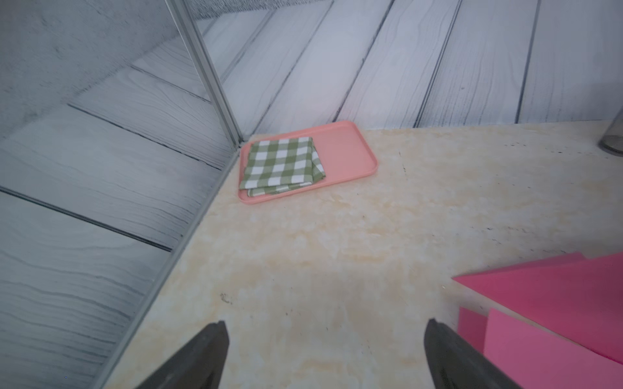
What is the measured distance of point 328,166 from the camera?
453 millimetres

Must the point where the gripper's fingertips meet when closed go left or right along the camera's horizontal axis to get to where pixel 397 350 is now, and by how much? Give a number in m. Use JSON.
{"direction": "right", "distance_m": 0.092}

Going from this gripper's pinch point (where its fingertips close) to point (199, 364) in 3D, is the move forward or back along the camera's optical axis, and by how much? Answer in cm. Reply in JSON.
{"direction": "back", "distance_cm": 2.2}

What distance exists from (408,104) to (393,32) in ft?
0.509

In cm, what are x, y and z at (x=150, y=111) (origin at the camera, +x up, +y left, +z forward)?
(16.3, 32.0, 42.0)

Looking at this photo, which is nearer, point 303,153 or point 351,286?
point 351,286

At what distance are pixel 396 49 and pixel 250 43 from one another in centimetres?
35.6

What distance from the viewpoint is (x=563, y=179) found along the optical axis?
0.377 meters

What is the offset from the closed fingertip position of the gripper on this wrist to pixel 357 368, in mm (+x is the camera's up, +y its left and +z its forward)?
(-124, -45, 147)

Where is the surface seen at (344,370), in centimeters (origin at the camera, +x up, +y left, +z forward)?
(-17.6, -3.1, 24.3)

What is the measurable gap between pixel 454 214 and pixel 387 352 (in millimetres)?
229

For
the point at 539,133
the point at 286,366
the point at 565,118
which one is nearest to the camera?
the point at 286,366

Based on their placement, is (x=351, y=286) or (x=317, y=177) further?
(x=317, y=177)

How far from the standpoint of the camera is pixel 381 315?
10.75 inches

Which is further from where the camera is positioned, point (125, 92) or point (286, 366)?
point (125, 92)

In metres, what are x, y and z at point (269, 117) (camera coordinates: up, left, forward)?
(0.211, 0.125, 0.583)

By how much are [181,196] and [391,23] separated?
59.2 centimetres

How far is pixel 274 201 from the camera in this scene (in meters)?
0.413

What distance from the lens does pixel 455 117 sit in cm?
52.0

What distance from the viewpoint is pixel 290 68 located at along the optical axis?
1.791ft

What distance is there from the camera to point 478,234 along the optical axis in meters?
0.328

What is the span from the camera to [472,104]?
509 mm

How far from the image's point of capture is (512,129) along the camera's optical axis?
18.37 inches

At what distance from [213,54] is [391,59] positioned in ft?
1.475

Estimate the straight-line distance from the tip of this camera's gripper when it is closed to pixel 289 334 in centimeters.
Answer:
20.6

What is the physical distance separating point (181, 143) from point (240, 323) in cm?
37.9

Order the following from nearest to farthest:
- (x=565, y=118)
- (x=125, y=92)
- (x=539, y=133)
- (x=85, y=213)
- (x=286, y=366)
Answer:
(x=286, y=366), (x=85, y=213), (x=125, y=92), (x=539, y=133), (x=565, y=118)
